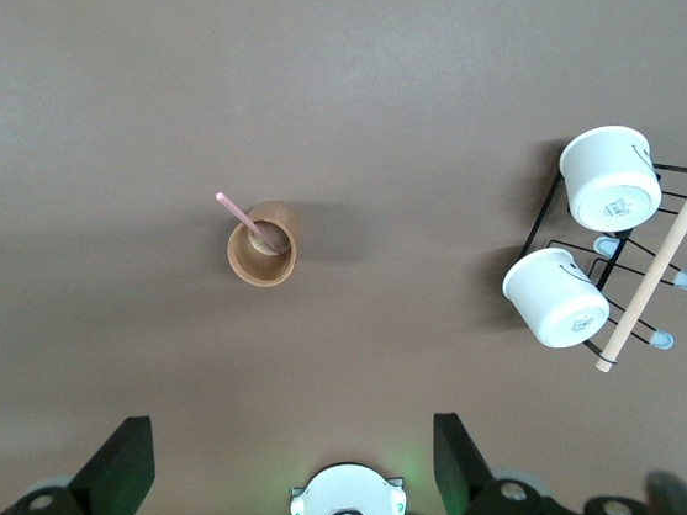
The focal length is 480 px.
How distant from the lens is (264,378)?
0.73 meters

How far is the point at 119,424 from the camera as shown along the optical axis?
0.74m

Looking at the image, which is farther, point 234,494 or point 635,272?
point 234,494

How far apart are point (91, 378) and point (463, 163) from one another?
635 millimetres

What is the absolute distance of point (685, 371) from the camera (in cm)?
74.6

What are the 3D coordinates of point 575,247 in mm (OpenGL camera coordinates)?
(324, 15, -677)

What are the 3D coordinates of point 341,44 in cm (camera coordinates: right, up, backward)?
(-0.3, 27.0, -59.8)

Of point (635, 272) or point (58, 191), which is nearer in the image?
point (58, 191)

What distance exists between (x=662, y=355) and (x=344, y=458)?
0.51 metres

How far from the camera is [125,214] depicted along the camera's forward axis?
649mm

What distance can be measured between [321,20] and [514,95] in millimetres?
268

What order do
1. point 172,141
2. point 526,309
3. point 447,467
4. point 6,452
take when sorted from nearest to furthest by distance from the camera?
point 447,467
point 526,309
point 172,141
point 6,452

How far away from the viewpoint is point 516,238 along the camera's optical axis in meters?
0.68

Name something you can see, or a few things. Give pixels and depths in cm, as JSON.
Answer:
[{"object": "chopstick", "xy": [246, 221], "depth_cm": 52.0}]

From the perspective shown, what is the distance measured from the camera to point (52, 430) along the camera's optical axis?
0.74 metres

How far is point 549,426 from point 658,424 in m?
0.17

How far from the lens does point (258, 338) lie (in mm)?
708

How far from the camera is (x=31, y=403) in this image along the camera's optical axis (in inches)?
28.66
